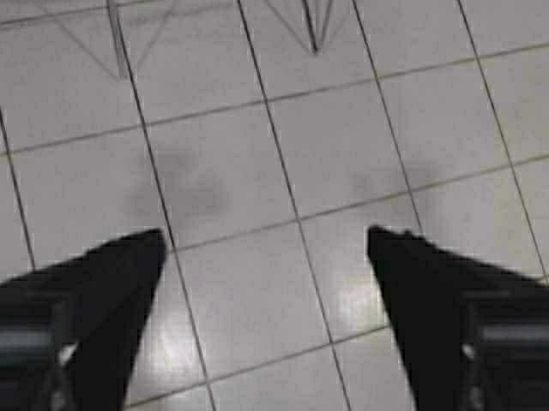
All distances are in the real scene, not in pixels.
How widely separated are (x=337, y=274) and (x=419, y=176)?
31.1cm

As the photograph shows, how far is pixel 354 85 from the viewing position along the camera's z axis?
135.3cm

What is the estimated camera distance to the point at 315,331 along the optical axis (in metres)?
1.253

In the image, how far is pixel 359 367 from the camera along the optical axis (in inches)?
49.64

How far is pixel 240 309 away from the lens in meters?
1.228

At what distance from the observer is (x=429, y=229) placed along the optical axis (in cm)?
133.9

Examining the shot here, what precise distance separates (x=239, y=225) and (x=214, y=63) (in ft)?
1.228

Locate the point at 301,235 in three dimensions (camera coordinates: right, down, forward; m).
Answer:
(0.061, 0.027, 1.275)

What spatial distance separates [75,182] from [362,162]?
638 millimetres

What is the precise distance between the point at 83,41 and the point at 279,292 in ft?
2.276

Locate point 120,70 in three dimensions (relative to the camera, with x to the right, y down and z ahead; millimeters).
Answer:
(-330, -329, 1226)

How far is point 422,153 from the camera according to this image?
136.4cm

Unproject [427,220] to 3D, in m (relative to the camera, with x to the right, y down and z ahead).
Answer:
(0.360, -0.006, 1.341)

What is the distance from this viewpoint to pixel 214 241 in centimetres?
123.8

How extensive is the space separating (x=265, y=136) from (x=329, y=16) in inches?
13.76

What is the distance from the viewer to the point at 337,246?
1.290m

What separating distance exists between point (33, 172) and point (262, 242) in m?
0.503

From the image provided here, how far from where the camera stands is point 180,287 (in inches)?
47.65
